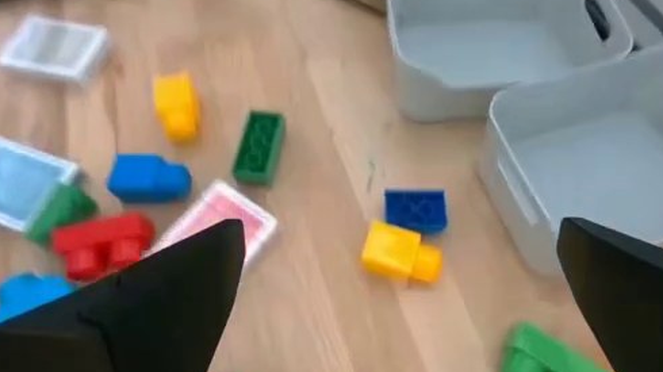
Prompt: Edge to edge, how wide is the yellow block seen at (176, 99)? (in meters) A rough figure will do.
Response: 0.04 meters.

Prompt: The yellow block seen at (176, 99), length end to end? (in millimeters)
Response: 64 millimeters.

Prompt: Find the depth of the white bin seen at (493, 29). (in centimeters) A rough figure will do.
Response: 47 centimeters.

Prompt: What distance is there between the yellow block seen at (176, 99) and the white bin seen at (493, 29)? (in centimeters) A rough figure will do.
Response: 33 centimeters.

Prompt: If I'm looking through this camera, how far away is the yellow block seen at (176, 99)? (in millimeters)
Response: 387 millimeters.

